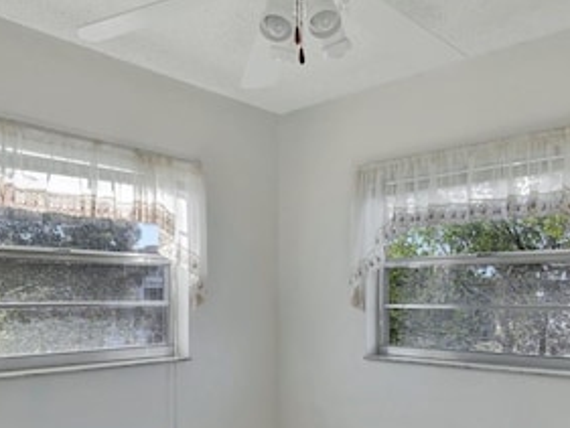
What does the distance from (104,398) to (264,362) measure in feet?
3.37

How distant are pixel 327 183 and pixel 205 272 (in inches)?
33.9

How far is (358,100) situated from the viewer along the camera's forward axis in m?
3.20

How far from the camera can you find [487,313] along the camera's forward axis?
261cm

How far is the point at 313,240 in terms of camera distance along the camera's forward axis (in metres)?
3.32

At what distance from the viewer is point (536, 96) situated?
8.24 feet

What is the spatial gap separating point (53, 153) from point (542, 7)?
6.77 ft

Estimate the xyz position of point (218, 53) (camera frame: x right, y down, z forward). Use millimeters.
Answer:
(-299, -714, 2784)

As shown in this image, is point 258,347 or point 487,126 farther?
point 258,347

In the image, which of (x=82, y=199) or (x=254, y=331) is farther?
(x=254, y=331)

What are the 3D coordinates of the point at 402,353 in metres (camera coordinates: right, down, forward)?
(0.62, 0.74, 2.90)

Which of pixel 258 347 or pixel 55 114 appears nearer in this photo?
pixel 55 114

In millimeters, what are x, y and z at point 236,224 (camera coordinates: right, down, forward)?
(-270, 75, 3299)

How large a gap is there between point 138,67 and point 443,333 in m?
1.98

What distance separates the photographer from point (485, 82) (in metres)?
2.69

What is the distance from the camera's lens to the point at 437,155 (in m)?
2.73

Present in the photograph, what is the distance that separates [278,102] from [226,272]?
3.36 ft

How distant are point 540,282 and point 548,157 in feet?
1.78

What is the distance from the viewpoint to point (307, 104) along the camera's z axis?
3436 mm

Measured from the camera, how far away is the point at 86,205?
259cm

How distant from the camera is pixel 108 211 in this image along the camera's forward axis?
2.67 m
